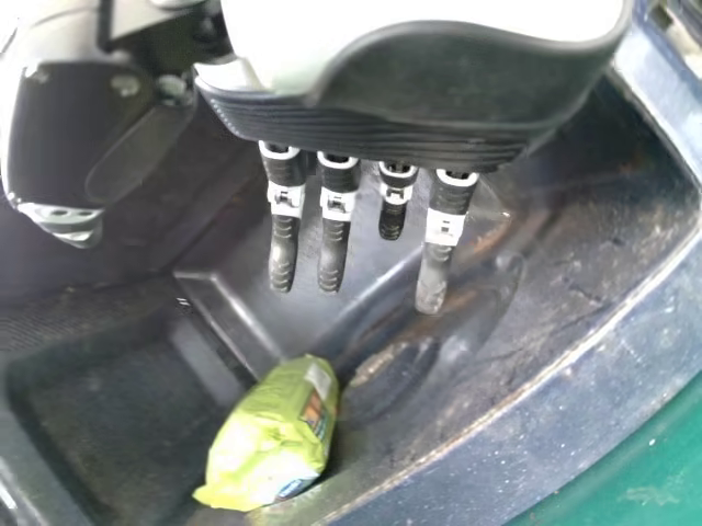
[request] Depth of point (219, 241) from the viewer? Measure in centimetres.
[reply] 40.1 cm
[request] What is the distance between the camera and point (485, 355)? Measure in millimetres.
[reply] 143 mm
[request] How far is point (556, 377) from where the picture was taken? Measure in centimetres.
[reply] 9.6 cm
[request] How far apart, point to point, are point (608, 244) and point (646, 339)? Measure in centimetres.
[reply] 5.2 cm
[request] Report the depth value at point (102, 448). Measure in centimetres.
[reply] 20.6 cm
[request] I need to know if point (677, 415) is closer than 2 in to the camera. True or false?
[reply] false
